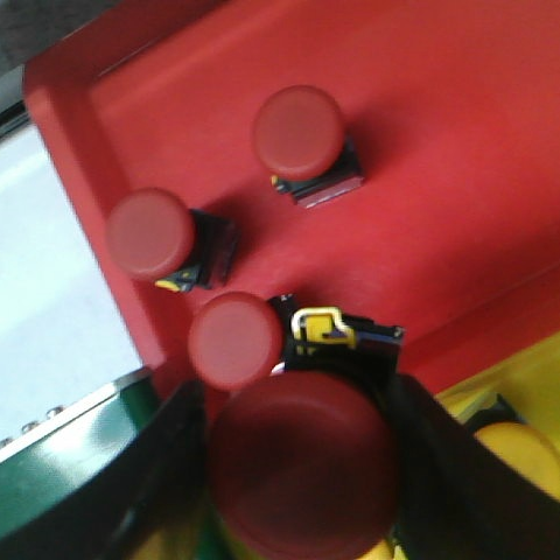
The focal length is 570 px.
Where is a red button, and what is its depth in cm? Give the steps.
Pixel: (299, 127)
Opposite edges: (298, 86), (298, 180)
Size in pixels = 180 - 86 = 94 px
True size ≈ 3.7 cm
Depth = focal length * true size / size in pixels = 570 * 3.7 / 94 = 22.4 cm
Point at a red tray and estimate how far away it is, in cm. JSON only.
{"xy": [509, 212], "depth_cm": 28.6}
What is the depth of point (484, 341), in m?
0.256
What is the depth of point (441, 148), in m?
0.295
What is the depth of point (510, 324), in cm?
25.5
